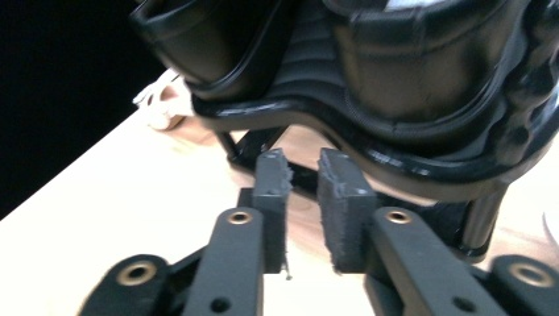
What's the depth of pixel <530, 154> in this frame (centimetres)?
13.5 cm
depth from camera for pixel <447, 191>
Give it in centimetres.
14.7 cm
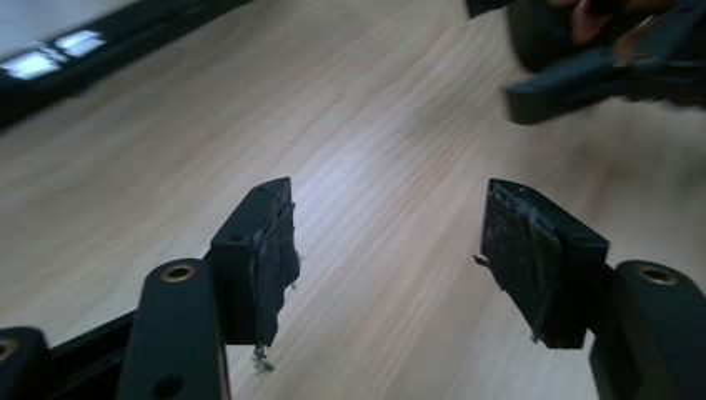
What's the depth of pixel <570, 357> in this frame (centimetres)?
17.3 cm
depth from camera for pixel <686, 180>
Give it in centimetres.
24.6 cm
